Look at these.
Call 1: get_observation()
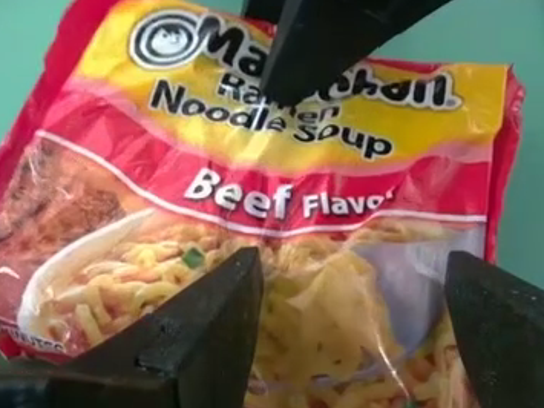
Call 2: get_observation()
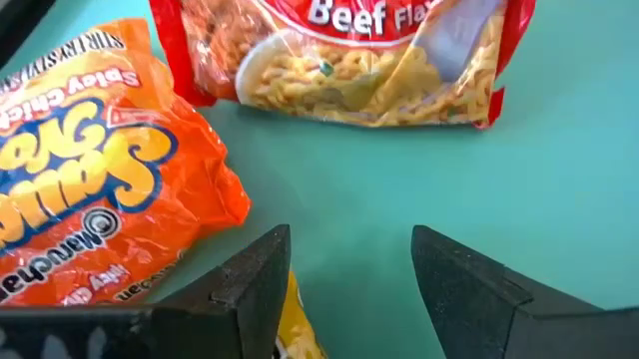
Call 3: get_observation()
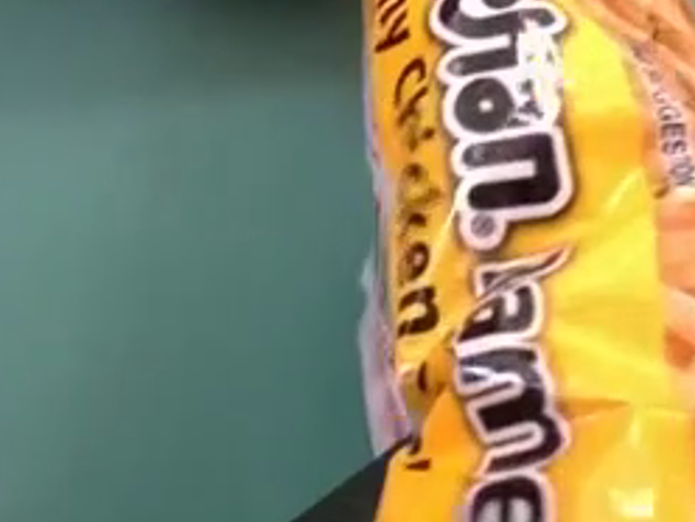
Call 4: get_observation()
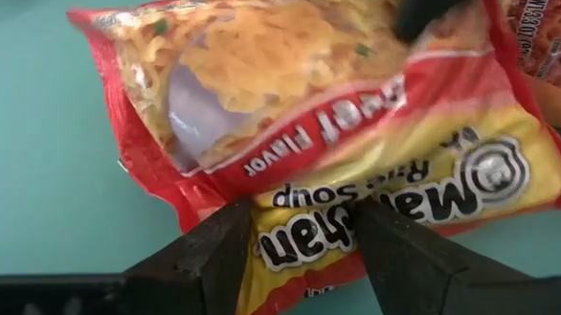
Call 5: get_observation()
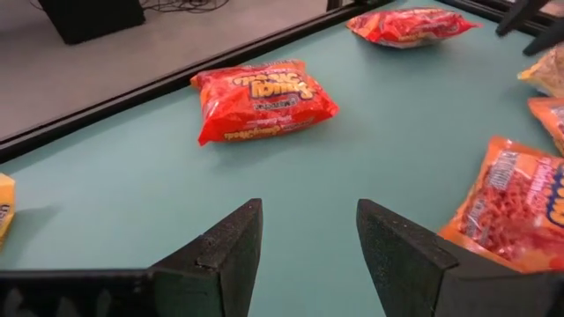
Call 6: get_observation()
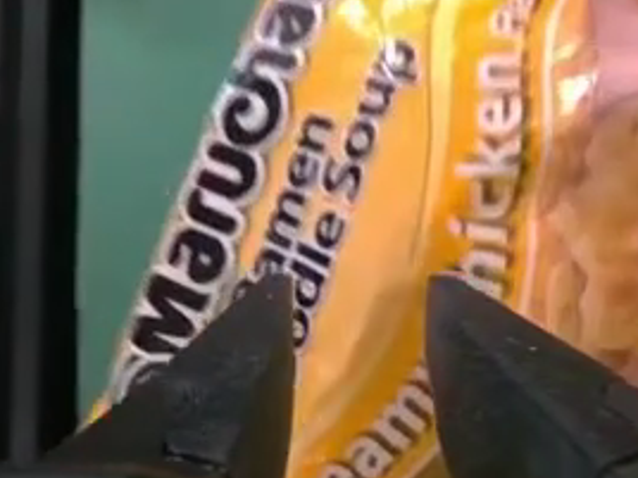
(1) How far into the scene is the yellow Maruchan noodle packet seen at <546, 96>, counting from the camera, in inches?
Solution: 4.7 in
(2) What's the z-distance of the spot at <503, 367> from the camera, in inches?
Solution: 3.1 in
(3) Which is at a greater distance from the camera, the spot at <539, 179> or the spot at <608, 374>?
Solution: the spot at <539, 179>
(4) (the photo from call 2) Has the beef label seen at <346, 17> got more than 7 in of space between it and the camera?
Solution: no
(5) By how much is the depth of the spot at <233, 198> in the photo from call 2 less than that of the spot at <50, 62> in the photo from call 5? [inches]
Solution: 77.5 in
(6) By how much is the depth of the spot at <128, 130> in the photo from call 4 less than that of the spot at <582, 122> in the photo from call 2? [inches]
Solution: 0.9 in
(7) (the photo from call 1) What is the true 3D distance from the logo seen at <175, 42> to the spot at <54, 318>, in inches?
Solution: 2.9 in
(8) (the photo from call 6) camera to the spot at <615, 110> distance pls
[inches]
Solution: 4.6 in
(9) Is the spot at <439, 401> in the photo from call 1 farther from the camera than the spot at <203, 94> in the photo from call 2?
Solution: no
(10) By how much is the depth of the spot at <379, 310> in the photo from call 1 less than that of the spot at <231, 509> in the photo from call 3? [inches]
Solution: 1.1 in
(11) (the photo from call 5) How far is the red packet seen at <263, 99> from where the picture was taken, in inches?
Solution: 11.9 in
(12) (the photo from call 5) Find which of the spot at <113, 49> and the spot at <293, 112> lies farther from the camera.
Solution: the spot at <113, 49>
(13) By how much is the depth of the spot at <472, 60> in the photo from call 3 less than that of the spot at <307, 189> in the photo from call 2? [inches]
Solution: 2.0 in
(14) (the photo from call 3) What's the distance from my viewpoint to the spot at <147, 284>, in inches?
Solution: 5.2 in
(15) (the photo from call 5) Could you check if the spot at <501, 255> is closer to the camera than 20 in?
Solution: yes
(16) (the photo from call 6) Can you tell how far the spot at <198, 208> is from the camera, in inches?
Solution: 5.7 in
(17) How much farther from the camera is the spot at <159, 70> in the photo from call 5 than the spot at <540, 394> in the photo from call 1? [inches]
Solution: 76.7 in
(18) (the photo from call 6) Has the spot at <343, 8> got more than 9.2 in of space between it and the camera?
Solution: no
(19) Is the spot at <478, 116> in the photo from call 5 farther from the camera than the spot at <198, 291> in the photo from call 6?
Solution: yes
